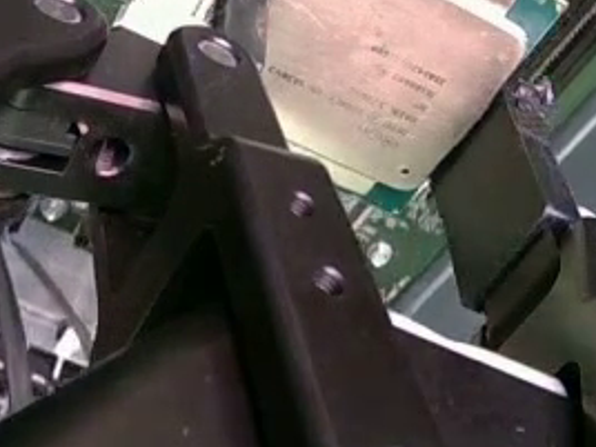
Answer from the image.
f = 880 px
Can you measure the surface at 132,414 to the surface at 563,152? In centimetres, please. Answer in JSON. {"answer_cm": 19.8}
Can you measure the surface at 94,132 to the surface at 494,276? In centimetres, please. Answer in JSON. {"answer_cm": 6.6}
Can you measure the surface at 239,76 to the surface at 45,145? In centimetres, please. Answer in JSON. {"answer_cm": 2.5}
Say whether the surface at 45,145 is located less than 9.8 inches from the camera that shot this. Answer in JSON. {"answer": true}
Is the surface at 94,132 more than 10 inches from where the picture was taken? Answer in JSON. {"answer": false}
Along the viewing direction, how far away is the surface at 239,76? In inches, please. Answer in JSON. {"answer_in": 4.4}
